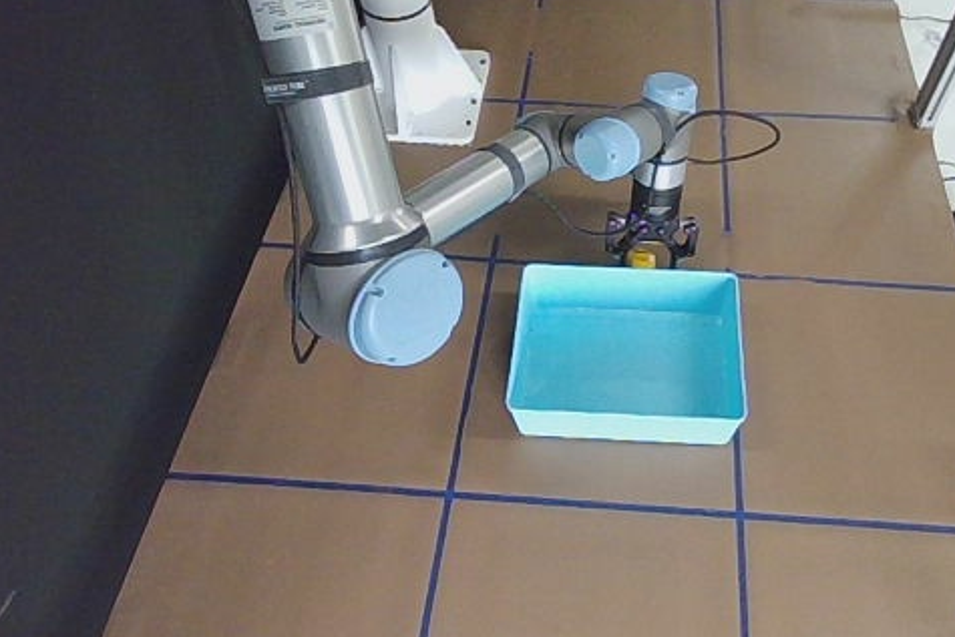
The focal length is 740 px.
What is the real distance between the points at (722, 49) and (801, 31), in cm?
19.1
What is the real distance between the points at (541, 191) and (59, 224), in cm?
71.2
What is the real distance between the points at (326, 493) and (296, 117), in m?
0.587
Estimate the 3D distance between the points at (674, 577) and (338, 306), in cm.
56.2
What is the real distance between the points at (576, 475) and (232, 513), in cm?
46.9
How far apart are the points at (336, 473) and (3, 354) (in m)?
0.411
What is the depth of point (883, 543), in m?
0.985
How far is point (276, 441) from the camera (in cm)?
106.9
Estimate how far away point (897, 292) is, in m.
1.219
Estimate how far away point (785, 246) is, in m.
1.276
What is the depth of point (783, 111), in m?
1.469
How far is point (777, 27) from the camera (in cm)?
162.2
